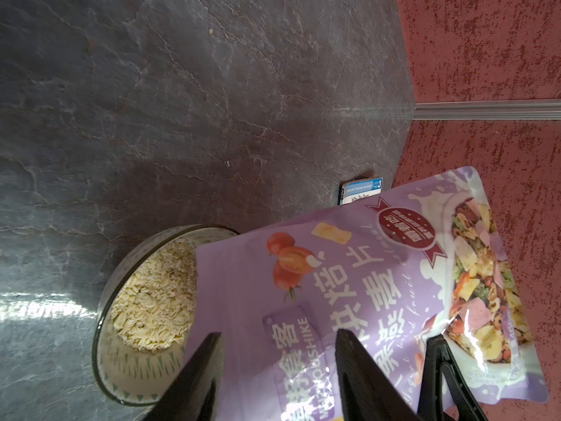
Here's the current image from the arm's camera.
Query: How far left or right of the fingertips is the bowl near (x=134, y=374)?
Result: 0.094 meters left
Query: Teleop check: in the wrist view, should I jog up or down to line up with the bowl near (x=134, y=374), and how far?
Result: 0.070 meters down
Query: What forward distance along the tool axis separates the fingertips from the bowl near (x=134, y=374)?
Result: 0.029 meters
